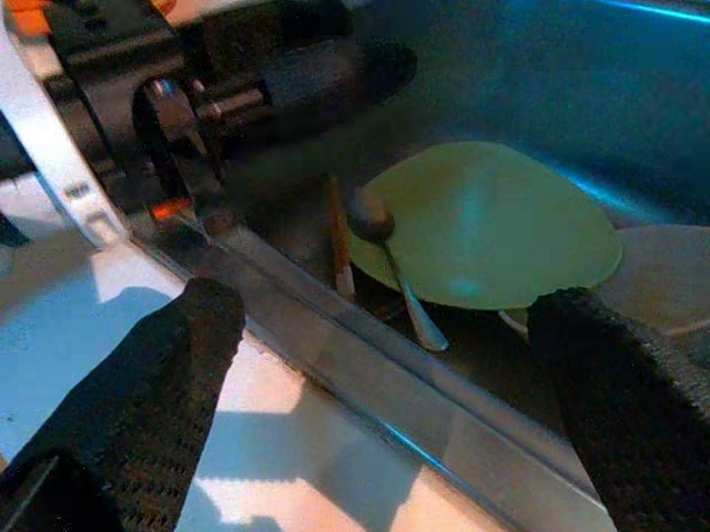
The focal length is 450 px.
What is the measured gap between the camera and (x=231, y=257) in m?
0.17

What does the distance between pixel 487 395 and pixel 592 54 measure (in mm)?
329

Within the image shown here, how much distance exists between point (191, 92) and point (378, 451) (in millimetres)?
111

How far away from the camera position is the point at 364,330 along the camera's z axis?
149 millimetres

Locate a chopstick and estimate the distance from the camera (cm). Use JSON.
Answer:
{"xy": [338, 238], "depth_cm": 36.5}

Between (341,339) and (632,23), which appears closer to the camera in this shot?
(341,339)

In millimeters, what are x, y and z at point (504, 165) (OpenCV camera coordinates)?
(144, -89, 401)

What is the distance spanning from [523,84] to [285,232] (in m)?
0.24

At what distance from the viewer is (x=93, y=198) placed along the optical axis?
10.7 centimetres

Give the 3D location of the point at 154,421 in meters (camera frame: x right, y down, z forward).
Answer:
(-0.028, 0.023, 0.064)

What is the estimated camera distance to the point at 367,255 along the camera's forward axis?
1.175 feet

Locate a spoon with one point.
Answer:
(417, 315)

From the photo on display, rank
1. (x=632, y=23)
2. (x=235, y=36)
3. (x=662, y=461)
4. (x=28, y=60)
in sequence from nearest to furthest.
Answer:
(x=662, y=461), (x=28, y=60), (x=235, y=36), (x=632, y=23)

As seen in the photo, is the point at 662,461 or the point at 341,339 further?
the point at 341,339

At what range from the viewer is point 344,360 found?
142 millimetres

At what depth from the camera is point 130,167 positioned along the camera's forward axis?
11.0 centimetres

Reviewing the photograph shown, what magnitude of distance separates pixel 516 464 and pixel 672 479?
6.5 centimetres

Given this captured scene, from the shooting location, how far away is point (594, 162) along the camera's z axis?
1.257ft

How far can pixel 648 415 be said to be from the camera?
6.5 centimetres
